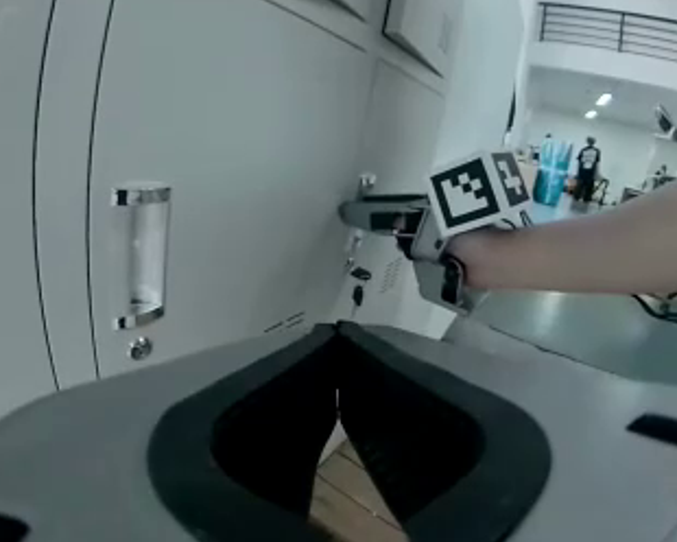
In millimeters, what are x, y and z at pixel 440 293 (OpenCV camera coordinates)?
(104, 26, 346)

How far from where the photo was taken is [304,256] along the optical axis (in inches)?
14.70

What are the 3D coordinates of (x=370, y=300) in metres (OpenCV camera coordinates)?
(0.054, 0.051, 0.587)

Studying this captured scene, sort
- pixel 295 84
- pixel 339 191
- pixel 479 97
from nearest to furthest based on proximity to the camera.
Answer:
pixel 295 84
pixel 339 191
pixel 479 97

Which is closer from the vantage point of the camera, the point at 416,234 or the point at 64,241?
the point at 64,241

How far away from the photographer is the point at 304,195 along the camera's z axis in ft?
1.071

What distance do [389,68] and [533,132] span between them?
20.715 feet

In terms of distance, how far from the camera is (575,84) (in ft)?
14.469

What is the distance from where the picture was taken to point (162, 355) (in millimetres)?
268

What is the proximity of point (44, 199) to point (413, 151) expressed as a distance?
495 millimetres

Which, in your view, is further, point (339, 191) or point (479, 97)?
point (479, 97)

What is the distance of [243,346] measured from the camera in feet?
0.330

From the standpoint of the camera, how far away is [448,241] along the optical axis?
1.016 ft

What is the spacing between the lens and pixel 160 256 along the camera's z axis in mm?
225

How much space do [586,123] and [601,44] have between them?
1407 millimetres

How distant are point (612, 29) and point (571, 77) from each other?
1.141m

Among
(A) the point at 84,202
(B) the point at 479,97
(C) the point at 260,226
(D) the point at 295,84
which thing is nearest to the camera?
(A) the point at 84,202

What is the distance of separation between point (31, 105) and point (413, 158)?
510mm

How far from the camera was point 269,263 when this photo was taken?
328 millimetres

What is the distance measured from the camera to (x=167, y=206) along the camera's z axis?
20.9 cm

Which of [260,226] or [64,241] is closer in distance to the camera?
[64,241]

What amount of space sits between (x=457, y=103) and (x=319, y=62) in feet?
1.430

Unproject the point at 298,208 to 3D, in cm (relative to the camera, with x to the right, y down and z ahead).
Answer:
(-4.0, -6.1, 32.6)
